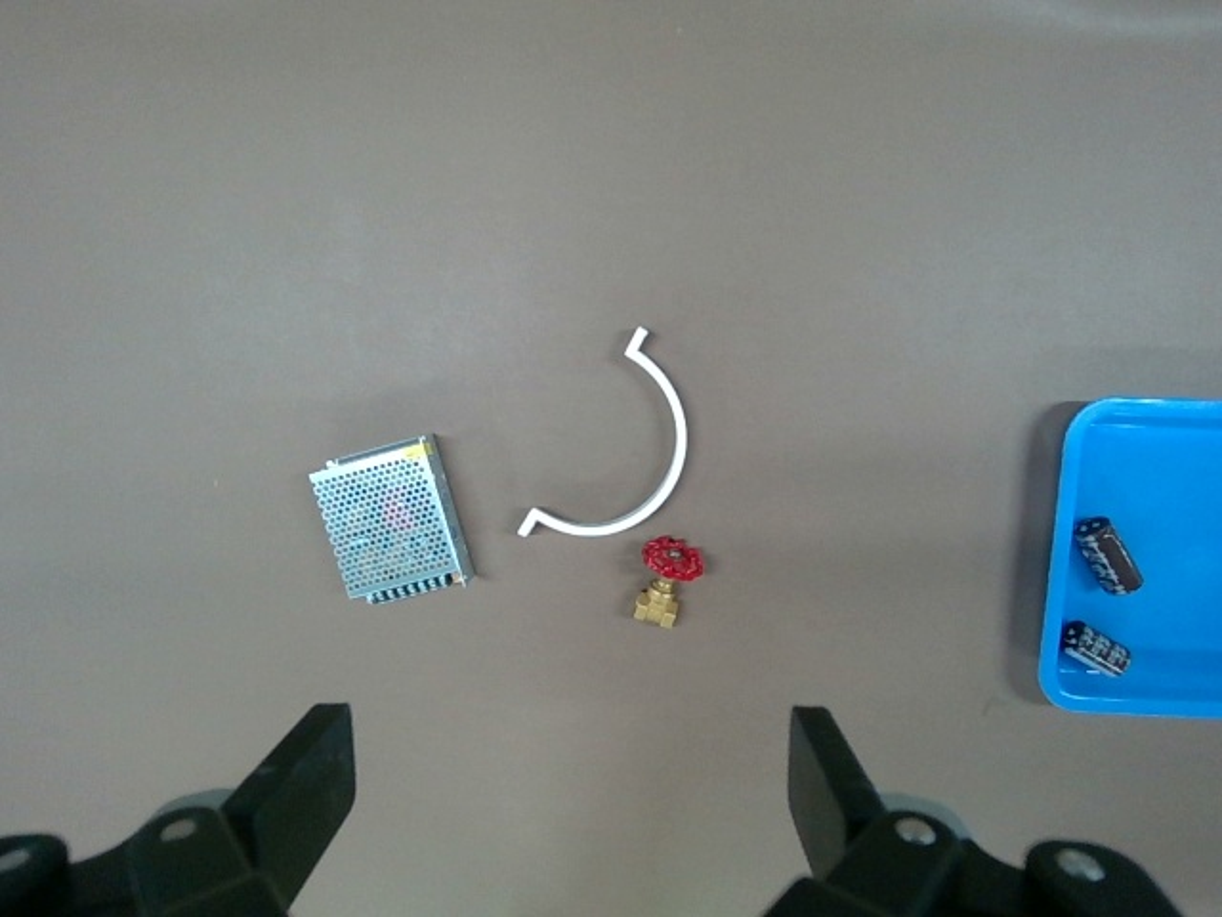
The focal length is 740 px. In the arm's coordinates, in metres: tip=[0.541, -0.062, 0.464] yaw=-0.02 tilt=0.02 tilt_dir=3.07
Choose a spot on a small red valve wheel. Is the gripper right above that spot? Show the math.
Small red valve wheel: at (669, 554)
Where the gripper would land: (619, 491)
Gap right in the picture ~ 0.040 m
Gap up in the picture ~ -0.050 m
Picture right, in the arm's axes = (cos(yaw), sin(yaw)) = (cos(-0.02), sin(-0.02)) = (1.000, -0.020)
Picture up, in the arm's axes = (-sin(yaw), cos(yaw)) = (0.020, 1.000)
Move = gap right * picture right + gap up * picture up = 0.040 * (1.000, -0.020) + (-0.050) * (0.020, 1.000) = (0.039, -0.051) m
New position = tip + move = (0.541, -0.062) + (0.039, -0.051) = (0.580, -0.113) m
Length of the move = sqrt(0.039**2 + (-0.051)**2) = 0.064 m
Lined up (within 0.02 m)? 0.064 >= 0.02, so no
